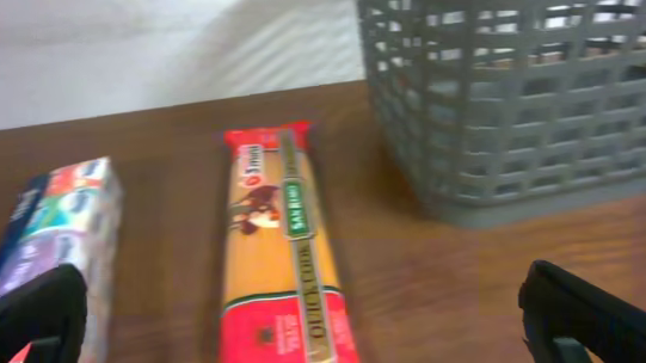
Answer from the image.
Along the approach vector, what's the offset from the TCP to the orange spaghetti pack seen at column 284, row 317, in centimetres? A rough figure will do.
Something like 11 cm.
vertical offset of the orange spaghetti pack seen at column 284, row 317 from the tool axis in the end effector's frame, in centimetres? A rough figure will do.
Go 14 cm down.
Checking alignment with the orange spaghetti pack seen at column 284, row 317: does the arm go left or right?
Confirmed: left.
